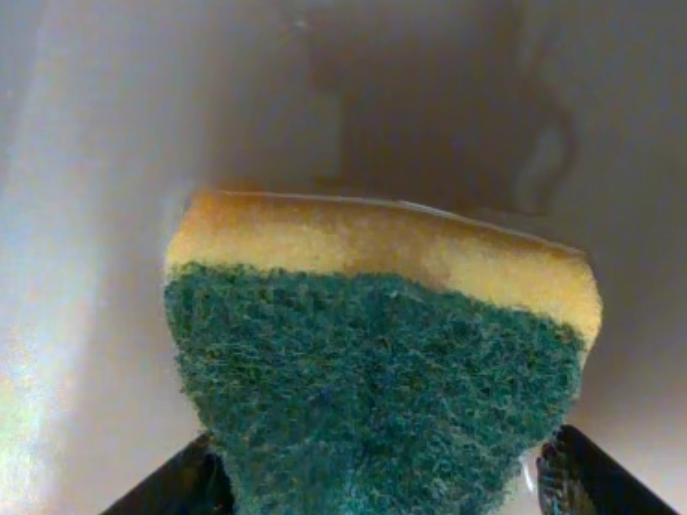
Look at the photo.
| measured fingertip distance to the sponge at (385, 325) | 0.039 m. |
